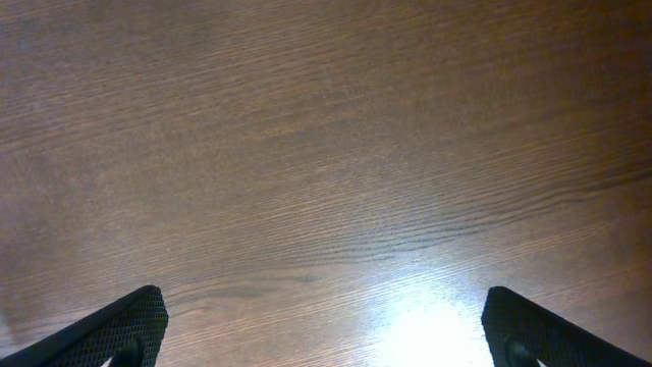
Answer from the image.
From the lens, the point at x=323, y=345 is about 30.7 centimetres away.
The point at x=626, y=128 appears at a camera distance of 31.2 centimetres.
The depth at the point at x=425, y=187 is 30.2 centimetres.
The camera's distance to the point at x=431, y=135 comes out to 29.8 centimetres.
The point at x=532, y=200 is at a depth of 31.1 centimetres.
